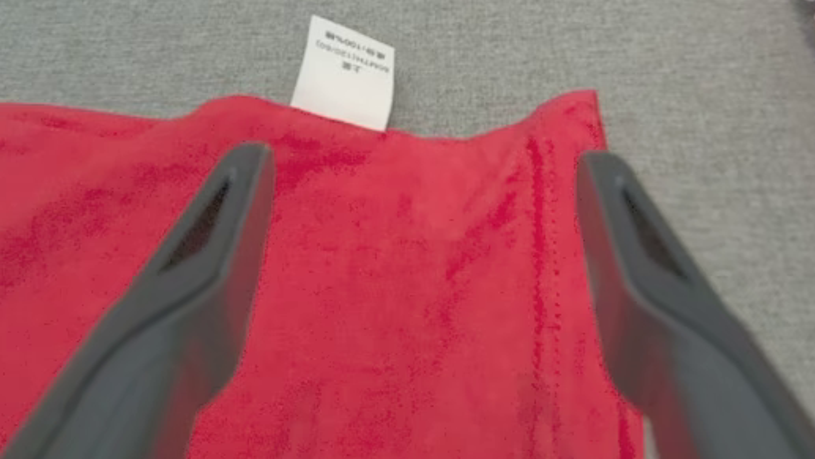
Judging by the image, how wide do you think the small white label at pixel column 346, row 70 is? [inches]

Something like 1.0 in.

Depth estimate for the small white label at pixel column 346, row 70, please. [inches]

Looks like 8.0 in.

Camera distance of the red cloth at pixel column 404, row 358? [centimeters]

Somewhere near 16.4 cm.

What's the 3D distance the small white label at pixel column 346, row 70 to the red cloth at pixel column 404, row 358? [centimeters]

Best guess: 7.7 cm.

